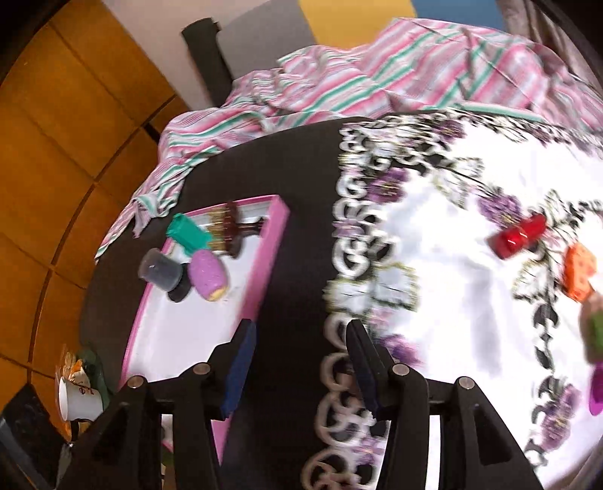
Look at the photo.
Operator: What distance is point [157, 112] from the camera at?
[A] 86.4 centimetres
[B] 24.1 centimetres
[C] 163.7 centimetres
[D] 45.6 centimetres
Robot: [A] 86.4 centimetres
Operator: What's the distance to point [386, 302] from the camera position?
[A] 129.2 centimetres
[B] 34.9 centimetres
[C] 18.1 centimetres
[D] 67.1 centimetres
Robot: [C] 18.1 centimetres
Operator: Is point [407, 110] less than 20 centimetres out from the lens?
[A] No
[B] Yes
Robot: [A] No
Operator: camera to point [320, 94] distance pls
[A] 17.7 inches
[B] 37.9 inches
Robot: [A] 17.7 inches
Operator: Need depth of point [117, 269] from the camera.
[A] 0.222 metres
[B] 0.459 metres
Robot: [B] 0.459 metres
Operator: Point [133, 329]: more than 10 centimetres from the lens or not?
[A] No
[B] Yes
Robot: [B] Yes
